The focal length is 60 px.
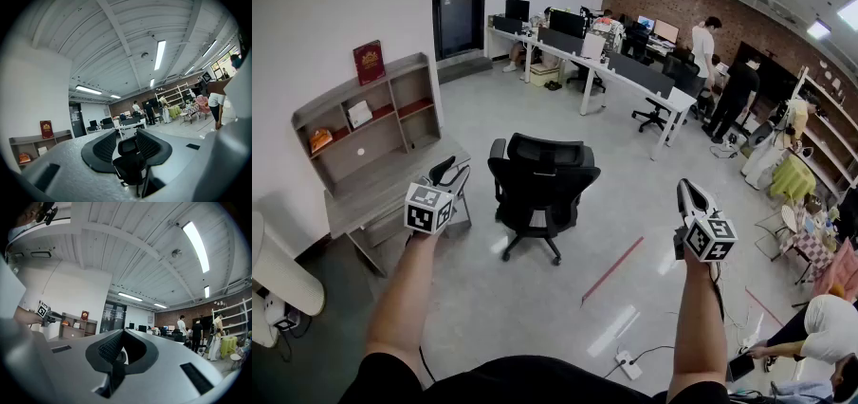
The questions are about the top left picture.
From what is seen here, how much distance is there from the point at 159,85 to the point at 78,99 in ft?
19.612

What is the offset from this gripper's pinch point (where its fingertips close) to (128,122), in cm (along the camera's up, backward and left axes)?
(-91.7, -232.4, -9.6)

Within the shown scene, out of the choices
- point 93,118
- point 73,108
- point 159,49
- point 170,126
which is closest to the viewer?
point 159,49

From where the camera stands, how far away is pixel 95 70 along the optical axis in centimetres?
174.6

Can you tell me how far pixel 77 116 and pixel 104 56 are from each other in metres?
3.692

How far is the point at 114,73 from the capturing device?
2236mm

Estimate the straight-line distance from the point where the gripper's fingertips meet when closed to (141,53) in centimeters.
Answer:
205.8

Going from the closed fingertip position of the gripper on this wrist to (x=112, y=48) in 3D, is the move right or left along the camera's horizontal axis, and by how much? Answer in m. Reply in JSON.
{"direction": "left", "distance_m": 0.352}

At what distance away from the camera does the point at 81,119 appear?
10.581ft

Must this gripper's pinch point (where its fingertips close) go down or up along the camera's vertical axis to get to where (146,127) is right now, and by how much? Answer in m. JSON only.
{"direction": "down", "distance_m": 1.127}

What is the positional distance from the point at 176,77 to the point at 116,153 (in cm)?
647.3

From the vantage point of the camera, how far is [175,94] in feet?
13.560

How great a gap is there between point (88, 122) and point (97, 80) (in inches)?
118.33

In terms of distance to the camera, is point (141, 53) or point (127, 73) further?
point (127, 73)

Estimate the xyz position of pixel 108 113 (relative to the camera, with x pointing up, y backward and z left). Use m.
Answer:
(-1.294, -5.563, 1.705)

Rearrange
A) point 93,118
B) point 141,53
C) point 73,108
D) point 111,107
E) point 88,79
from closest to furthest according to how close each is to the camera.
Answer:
point 141,53 → point 88,79 → point 73,108 → point 93,118 → point 111,107

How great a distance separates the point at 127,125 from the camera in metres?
2.394

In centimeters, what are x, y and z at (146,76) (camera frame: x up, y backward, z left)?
(134.1, -308.5, -114.3)

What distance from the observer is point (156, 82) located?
415.8 cm

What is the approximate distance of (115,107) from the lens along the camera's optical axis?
531.5 centimetres

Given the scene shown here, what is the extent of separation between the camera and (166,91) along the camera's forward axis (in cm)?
431.9

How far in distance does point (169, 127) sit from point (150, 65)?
2997 millimetres

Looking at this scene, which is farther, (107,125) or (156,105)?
(156,105)

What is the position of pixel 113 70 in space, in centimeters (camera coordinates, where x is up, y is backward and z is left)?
(109.5, -201.2, 46.9)

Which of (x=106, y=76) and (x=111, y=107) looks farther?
(x=111, y=107)

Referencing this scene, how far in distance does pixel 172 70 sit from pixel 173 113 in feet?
8.774

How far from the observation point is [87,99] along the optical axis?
3715mm
